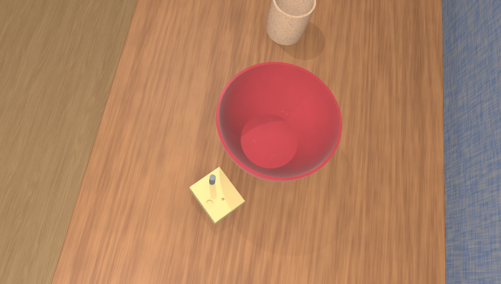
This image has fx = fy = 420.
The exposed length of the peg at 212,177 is 29 mm.
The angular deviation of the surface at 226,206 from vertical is 90°.
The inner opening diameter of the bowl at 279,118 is 190 mm.
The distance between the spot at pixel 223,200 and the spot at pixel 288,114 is 198 mm.
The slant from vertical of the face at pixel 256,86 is 23°.
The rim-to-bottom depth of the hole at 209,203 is 3 mm.
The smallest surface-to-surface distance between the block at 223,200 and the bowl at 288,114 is 32 mm.
